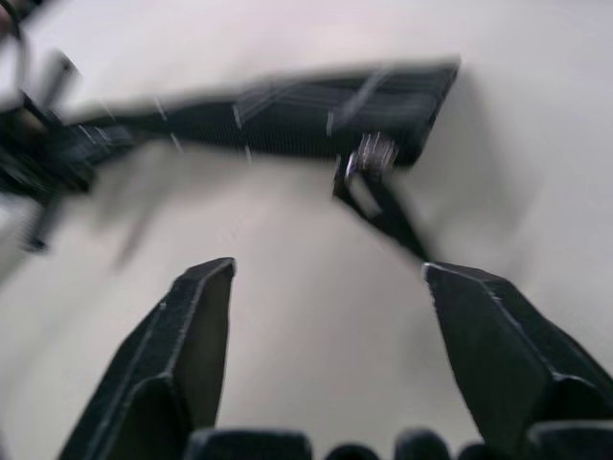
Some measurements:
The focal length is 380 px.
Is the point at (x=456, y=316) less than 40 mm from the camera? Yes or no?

No

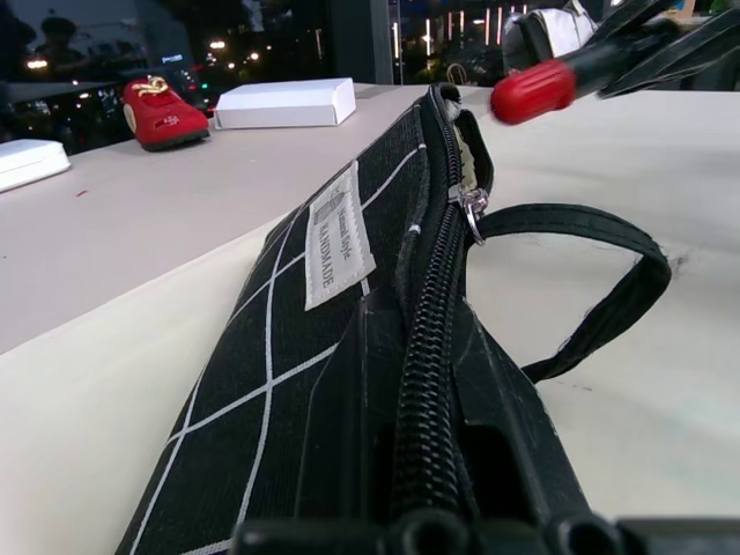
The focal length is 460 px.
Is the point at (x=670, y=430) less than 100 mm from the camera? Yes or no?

No

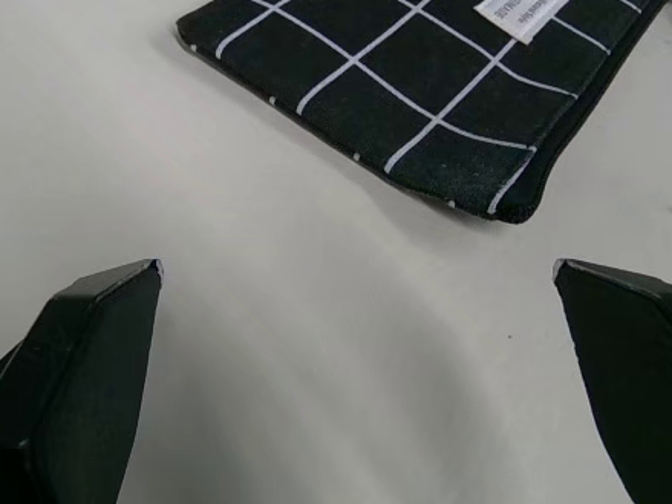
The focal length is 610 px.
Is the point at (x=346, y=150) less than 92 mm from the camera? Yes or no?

No

